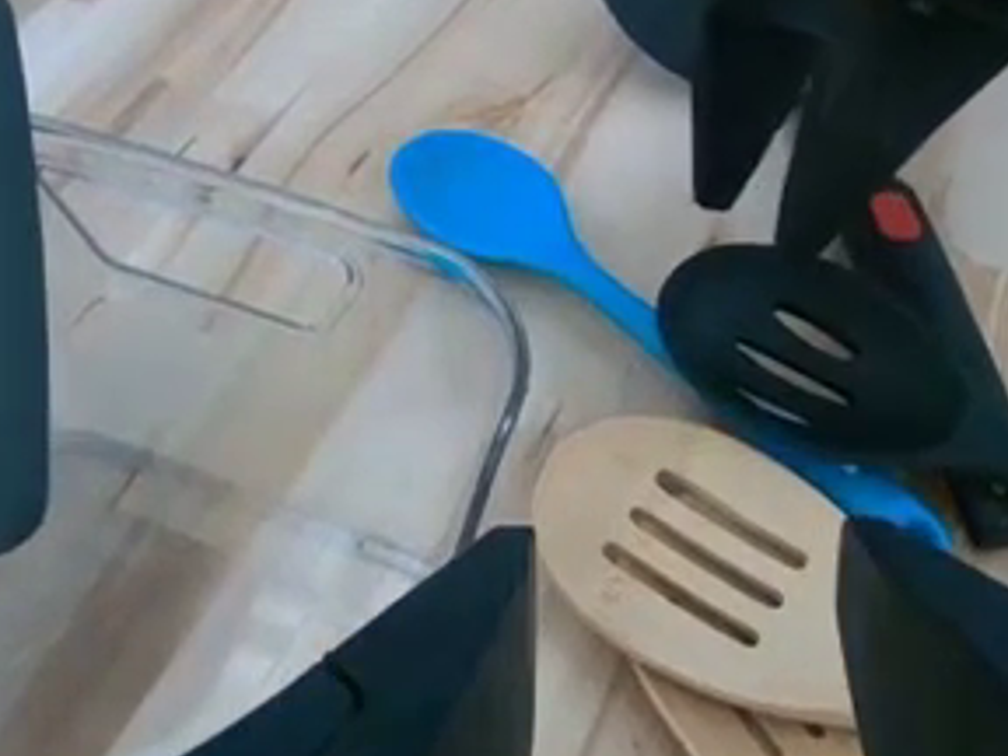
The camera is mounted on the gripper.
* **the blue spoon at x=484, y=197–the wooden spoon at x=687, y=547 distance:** 13.1 centimetres
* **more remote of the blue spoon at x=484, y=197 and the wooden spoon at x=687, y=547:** The blue spoon
